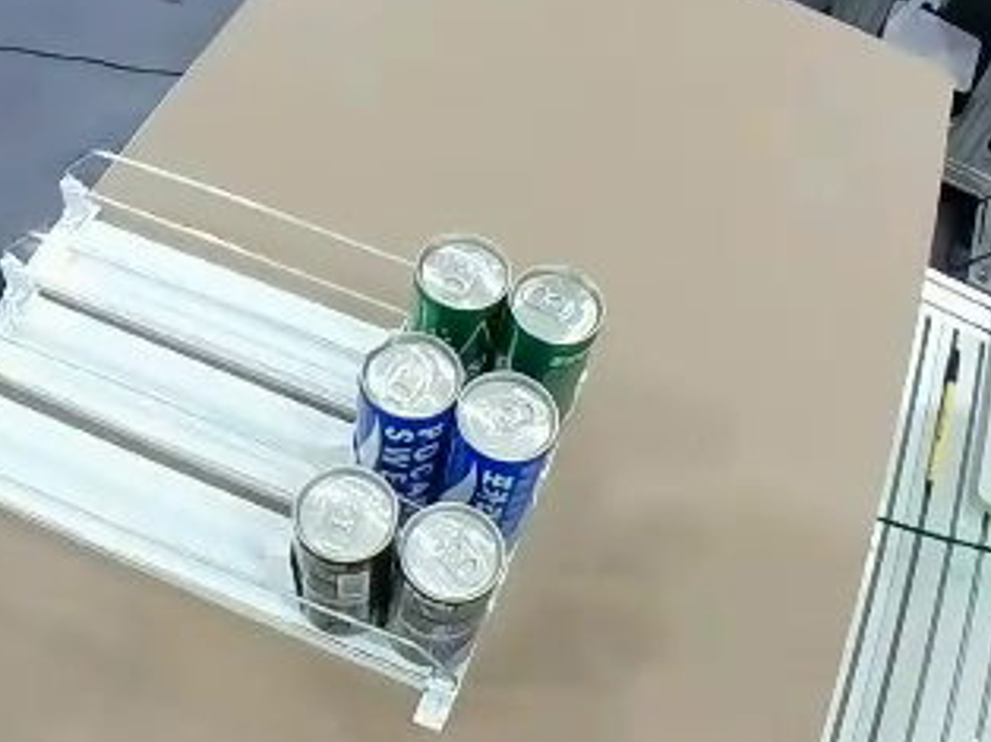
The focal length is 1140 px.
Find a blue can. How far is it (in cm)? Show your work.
Position in the image: (415, 377)
Endpoints: (359, 408), (452, 427)
Apparent size = √((452 - 359)² + (427 - 408)²) = 95 px
Physical size ≈ 4.7 cm
Depth = focal length × physical size / apparent size = 1140 × 4.7 / 95 = 56.4 cm
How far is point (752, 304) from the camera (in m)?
0.790
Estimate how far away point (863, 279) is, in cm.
81.4
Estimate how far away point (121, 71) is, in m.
2.034
